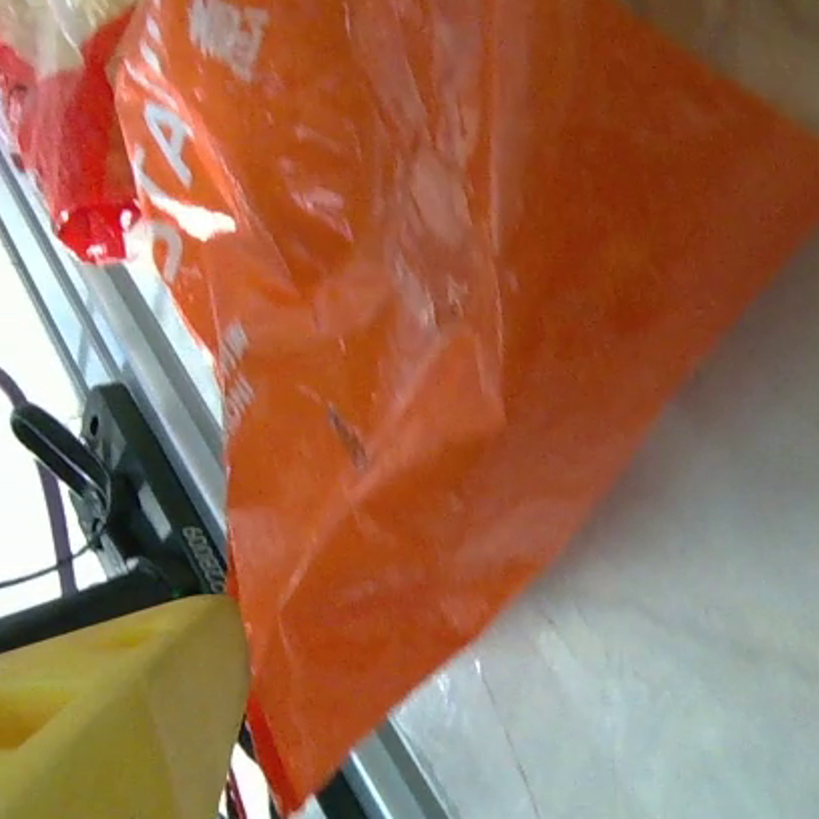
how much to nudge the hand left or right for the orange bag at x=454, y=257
left by 1.1cm
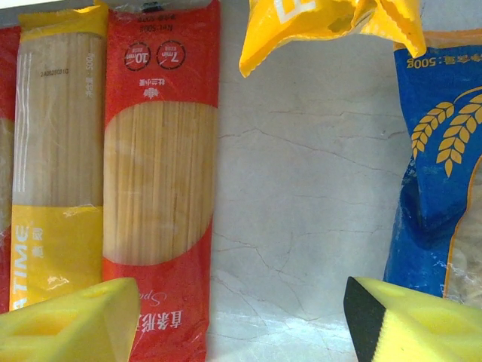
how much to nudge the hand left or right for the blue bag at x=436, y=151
right by 10.2cm
